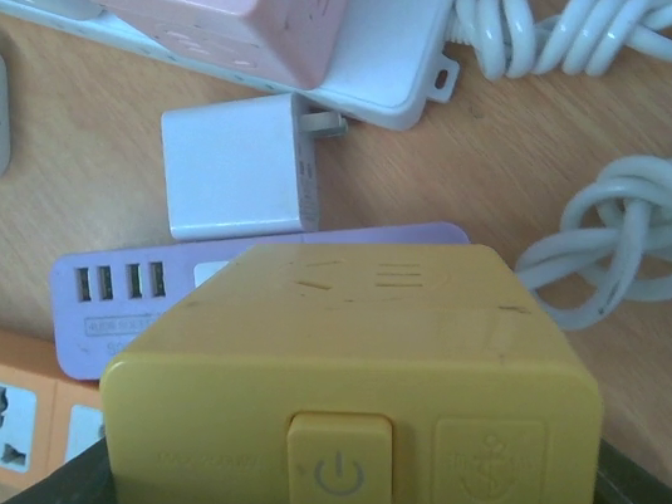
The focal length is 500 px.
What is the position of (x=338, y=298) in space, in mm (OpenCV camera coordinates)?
(0, 7, 77)

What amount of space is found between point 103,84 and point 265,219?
0.108m

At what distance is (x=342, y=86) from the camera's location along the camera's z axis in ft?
0.537

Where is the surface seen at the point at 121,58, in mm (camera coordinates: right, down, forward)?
(-93, -84, 216)

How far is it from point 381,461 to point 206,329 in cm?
2.7

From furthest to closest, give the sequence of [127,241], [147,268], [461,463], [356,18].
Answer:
1. [127,241]
2. [147,268]
3. [356,18]
4. [461,463]

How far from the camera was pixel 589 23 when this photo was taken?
0.483 feet

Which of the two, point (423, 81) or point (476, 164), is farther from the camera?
point (476, 164)

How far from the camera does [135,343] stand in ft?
0.202

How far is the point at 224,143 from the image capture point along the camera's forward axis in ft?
0.578

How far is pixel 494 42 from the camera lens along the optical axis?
0.153 meters

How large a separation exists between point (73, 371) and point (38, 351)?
3.8cm

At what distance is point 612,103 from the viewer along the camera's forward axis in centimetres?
17.3

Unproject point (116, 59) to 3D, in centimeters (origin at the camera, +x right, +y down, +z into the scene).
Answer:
(-9.6, -8.4, 21.6)

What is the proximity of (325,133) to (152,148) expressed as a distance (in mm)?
80

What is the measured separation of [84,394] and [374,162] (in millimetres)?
142

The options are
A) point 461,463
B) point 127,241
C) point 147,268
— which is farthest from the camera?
point 127,241

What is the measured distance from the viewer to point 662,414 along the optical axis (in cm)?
17.4

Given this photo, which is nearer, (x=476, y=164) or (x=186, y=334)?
(x=186, y=334)

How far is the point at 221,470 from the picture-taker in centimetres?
6.2

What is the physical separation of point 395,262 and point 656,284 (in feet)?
0.330

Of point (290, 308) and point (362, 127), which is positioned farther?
point (362, 127)

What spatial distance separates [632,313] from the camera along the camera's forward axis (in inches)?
6.87
